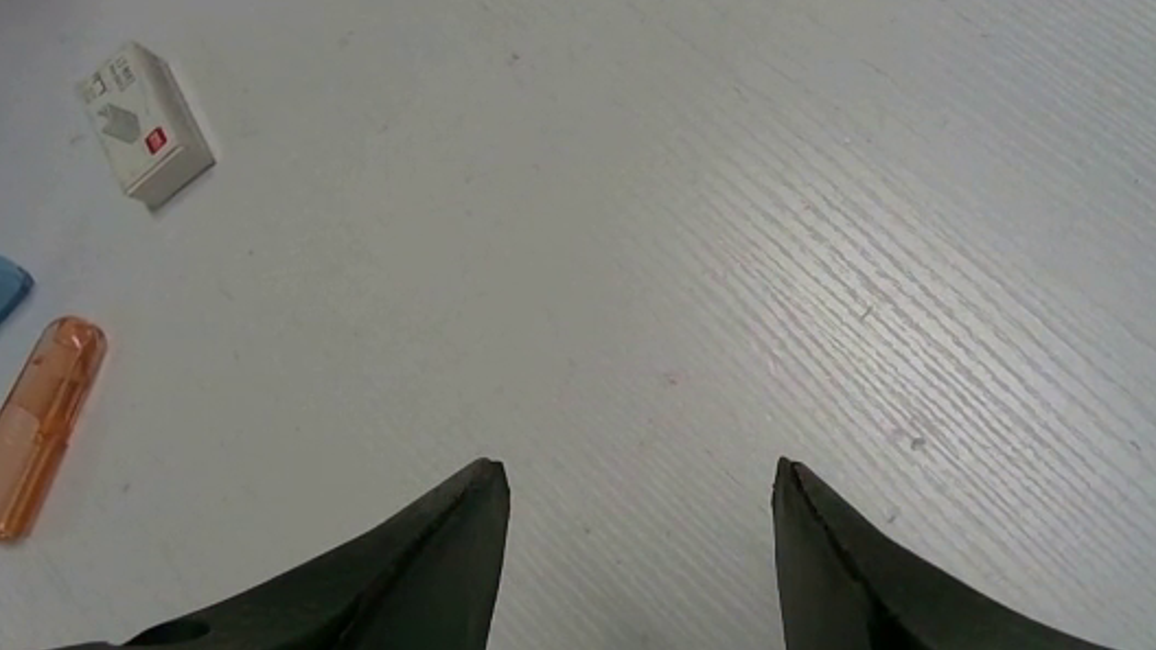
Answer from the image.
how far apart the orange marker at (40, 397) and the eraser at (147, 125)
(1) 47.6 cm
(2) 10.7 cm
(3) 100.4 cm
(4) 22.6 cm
(2) 10.7 cm
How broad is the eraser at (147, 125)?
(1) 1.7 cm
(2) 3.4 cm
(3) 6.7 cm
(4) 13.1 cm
(2) 3.4 cm
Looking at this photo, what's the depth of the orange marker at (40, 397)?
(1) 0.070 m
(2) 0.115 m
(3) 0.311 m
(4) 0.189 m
(3) 0.311 m
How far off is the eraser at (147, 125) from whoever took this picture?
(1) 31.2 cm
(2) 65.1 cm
(1) 31.2 cm
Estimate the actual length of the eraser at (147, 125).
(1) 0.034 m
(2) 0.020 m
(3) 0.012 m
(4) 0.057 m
(4) 0.057 m
